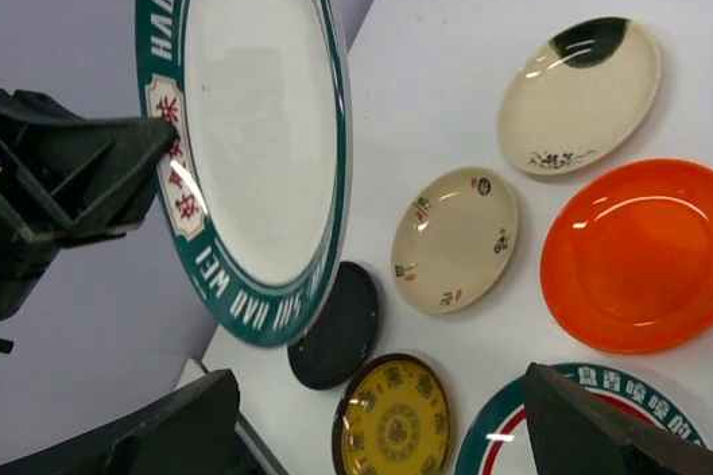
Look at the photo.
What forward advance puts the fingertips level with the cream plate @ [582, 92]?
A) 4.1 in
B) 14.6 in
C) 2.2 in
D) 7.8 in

B

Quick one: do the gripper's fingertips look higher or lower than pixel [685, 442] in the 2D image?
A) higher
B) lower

A

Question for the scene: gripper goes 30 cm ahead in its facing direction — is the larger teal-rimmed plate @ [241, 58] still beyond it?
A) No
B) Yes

A

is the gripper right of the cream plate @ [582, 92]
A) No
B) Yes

A

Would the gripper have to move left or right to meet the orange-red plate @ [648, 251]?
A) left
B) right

B

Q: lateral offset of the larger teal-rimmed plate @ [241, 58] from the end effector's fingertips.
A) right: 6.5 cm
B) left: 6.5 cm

B

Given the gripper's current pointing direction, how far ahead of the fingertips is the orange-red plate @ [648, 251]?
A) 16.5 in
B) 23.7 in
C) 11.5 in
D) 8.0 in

D

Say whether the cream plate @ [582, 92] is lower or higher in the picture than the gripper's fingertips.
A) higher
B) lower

A

